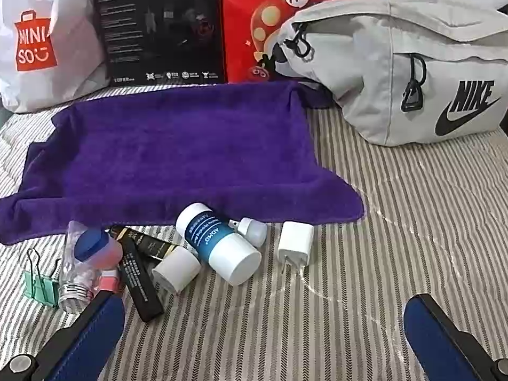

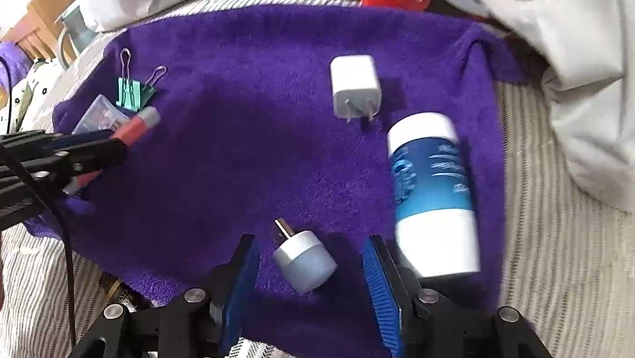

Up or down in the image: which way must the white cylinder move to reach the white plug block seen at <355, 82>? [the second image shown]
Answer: Up.
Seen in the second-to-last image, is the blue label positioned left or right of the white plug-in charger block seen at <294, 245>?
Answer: Left.
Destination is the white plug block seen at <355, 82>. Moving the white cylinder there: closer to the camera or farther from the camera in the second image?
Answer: Farther.
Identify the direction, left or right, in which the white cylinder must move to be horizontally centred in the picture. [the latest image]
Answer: Left.
